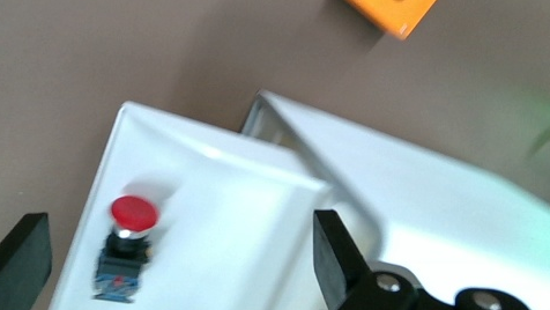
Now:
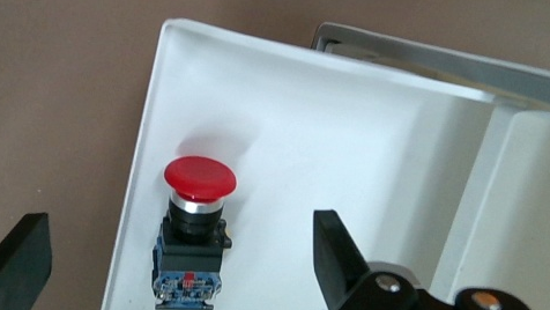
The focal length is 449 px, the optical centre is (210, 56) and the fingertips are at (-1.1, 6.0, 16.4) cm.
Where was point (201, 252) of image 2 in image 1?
[129, 264]
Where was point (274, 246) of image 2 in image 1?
[182, 264]
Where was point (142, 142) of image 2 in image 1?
[99, 183]
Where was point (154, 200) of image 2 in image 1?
[102, 223]
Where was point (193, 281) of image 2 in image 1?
[121, 282]
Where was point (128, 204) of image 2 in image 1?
[84, 222]
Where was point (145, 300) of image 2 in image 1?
[87, 291]
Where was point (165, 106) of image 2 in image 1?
[118, 159]
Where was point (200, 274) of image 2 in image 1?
[126, 278]
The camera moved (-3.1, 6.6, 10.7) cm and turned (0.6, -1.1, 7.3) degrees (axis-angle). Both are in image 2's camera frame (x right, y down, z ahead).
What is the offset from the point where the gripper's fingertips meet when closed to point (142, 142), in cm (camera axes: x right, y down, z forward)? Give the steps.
Same point in image 1: (99, 183)
Lens distortion: small
Corrected for the turn = (99, 183) rotated by (-0.6, 1.1, -7.3) degrees = (125, 200)
Disparity in y = 200 − 142 = 58 px
Pixels from centre = 200 − 56 = 144 px
Depth = (focal length × move down − pixels from centre × move ahead) / disparity = (449 × 6.6 − 144 × 10.7) / 58 = (2963.4 − 1540.8) / 58 = 1422.6 / 58 = 24.5 cm
Right of the camera = (x − centre x) × depth / focal length = (142 − 210) × 24.5 / 449 = -3.7 cm
Down from the camera = (y − centre y) × depth / focal length = (142 − 56) × 24.5 / 449 = 4.7 cm
From the fingertips = (right, down, depth) − fingertips = (-3.7, 4.7, 24.5) − (-1.1, 6.0, 16.4) = (-2.6, -1.3, 8.1) cm
Between the fingers? no
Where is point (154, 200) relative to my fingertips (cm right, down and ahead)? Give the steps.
Same point in image 1: (102, 223)
Lens distortion: small
Corrected for the turn = (102, 223) rotated by (-0.6, 1.1, -7.3) degrees = (133, 240)
Disparity in y = 240 − 200 = 40 px
Pixels from centre = 240 − 56 = 184 px
Depth = (focal length × move down − pixels from centre × move ahead) / disparity = (449 × 6.6 − 184 × 10.7) / 40 = (2963.4 − 1968.8) / 40 = 994.6 / 40 = 24.9 cm
Right of the camera = (x − centre x) × depth / focal length = (154 − 210) × 24.9 / 449 = -3.1 cm
Down from the camera = (y − centre y) × depth / focal length = (200 − 56) × 24.9 / 449 = 8.0 cm
From the fingertips = (right, down, depth) − fingertips = (-3.1, 8.0, 24.9) − (-1.1, 6.0, 16.4) = (-2.0, 2.0, 8.5) cm
Between the fingers? no
